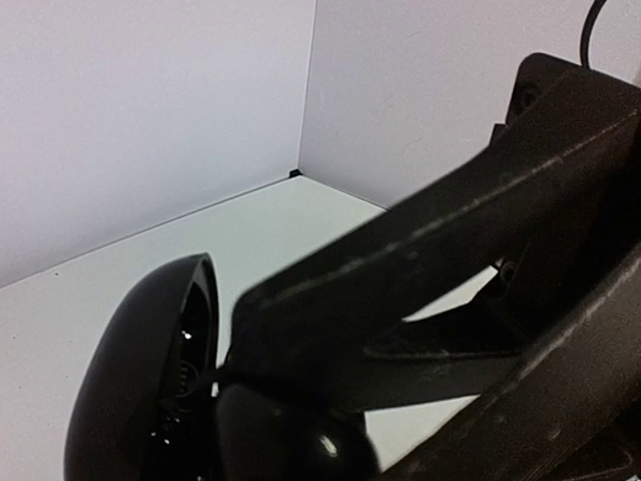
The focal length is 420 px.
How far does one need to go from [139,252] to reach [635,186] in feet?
2.203

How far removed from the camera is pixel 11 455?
289 millimetres

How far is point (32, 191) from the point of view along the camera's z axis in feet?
1.690

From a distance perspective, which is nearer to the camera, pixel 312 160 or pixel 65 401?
pixel 65 401

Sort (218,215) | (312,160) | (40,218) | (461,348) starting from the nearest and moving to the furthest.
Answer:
(461,348), (40,218), (218,215), (312,160)

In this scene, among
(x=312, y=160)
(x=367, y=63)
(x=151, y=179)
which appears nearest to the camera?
(x=151, y=179)

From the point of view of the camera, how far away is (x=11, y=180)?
0.480 metres

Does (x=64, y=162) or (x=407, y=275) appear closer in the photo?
(x=407, y=275)

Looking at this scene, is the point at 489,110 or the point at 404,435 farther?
the point at 489,110

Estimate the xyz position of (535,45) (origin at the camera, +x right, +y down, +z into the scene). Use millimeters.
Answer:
(399, -354, 643)

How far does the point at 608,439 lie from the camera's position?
0.056 m

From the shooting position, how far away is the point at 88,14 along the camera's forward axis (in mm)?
472

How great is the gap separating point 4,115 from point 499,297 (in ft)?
1.994

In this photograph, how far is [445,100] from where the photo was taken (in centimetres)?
78.3

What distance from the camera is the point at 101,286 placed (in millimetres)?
543

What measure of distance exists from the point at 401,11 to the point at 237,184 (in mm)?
508

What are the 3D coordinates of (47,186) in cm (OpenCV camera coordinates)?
(-40.9, -8.1, 53.3)

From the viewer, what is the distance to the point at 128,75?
0.576 meters

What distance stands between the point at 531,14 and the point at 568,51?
0.094 metres

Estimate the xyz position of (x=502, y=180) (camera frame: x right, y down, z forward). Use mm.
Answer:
(22, -7, 47)

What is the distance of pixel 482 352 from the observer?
75 mm

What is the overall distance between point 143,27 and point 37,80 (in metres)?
0.189

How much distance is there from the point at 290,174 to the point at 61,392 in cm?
77.0
